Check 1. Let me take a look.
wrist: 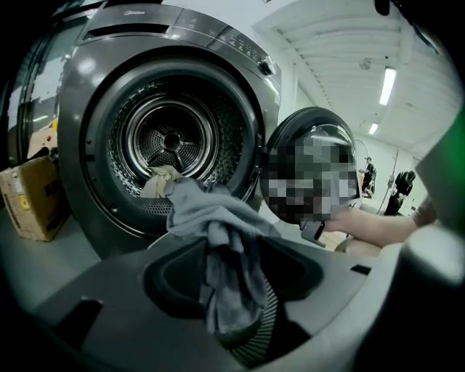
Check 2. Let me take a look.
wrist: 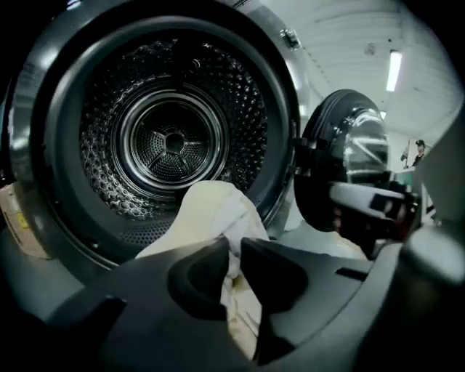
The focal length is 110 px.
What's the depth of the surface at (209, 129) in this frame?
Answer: 561 mm
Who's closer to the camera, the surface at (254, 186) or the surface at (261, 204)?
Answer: the surface at (261, 204)
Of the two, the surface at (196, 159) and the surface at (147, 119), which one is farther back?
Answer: the surface at (196, 159)
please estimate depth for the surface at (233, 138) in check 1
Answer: 579 mm
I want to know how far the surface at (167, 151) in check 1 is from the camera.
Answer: 581 mm
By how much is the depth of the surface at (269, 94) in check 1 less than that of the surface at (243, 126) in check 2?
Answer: 199 mm
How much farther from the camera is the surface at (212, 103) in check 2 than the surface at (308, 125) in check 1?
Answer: 210 mm
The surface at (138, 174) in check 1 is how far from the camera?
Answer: 493 mm
